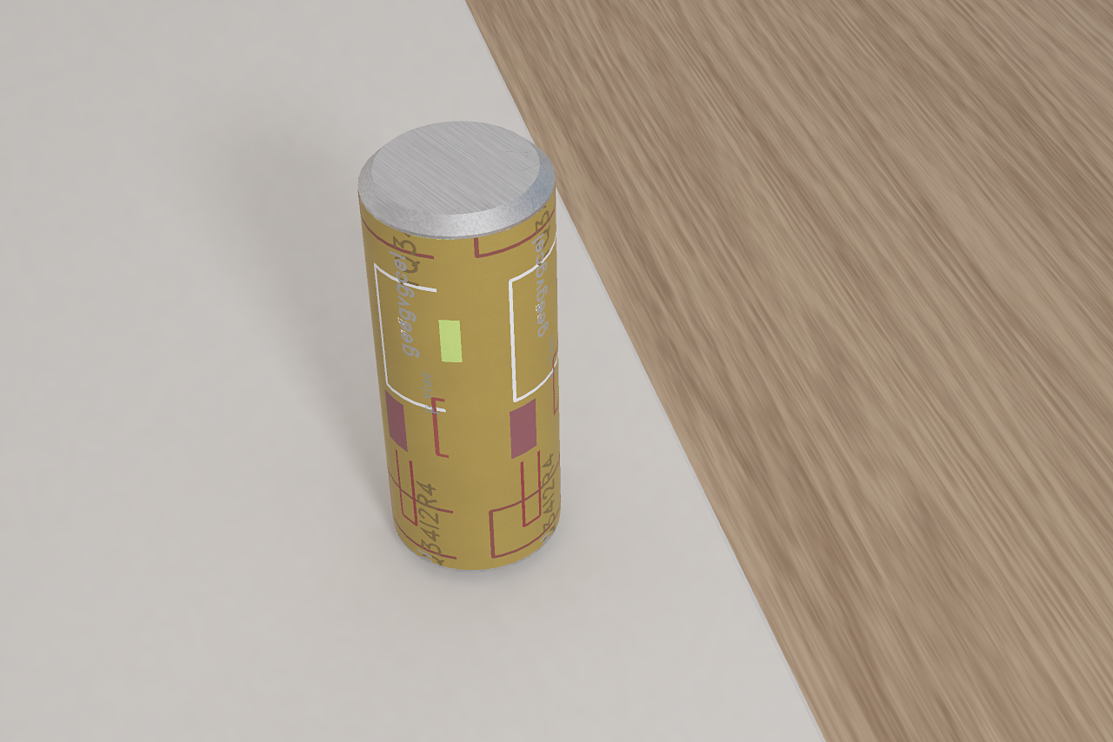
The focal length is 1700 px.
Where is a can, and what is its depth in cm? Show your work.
Location: (466, 340)
Opposite edges: (374, 349), (557, 344)
Apparent span = sqrt((557 - 374)^2 + (349 - 344)^2) = 183 px
Real span: about 5.1 cm
Depth = focal length * real span / apparent span = 1700 * 5.1 / 183 = 47.4 cm
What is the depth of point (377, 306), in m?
0.467
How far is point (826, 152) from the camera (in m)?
1.842
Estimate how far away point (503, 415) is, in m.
0.480
